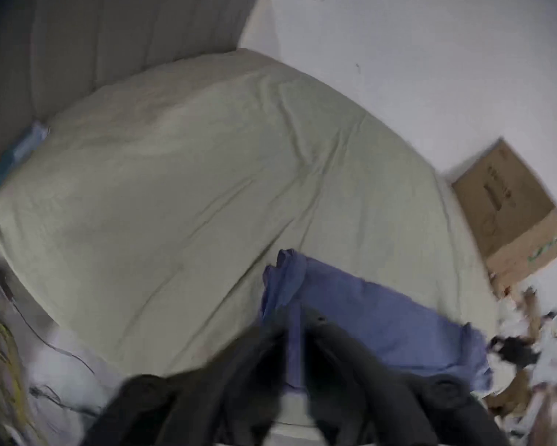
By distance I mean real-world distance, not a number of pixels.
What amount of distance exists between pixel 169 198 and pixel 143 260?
8.3 centimetres

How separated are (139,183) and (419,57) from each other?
46.39 inches

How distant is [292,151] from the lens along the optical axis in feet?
1.240

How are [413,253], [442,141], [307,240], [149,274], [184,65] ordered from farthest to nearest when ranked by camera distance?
[442,141]
[184,65]
[413,253]
[307,240]
[149,274]

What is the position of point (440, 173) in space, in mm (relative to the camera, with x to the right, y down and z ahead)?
(1008, -314, 1018)

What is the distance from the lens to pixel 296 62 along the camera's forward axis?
831mm

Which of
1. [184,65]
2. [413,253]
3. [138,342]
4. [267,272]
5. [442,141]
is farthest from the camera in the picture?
[442,141]

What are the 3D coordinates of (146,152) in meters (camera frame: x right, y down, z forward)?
(-0.190, -0.100, 0.250)

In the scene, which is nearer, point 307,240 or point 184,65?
point 307,240

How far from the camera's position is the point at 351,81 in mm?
834

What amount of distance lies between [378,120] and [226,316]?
1069 mm

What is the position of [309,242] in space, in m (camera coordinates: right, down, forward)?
(0.041, 0.027, 0.278)

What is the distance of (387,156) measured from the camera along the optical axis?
61.5cm

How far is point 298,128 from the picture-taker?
0.444 meters

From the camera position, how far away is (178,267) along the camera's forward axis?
196mm

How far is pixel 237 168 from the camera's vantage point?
300 millimetres

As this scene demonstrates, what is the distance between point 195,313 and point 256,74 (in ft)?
2.284

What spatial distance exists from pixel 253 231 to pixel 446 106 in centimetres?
119.7

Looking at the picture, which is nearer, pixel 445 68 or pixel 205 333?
pixel 205 333

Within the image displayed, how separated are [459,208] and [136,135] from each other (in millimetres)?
1351

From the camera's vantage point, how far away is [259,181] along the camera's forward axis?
0.302 metres

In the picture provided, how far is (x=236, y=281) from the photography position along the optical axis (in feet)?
0.703

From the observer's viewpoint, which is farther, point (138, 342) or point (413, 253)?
point (413, 253)
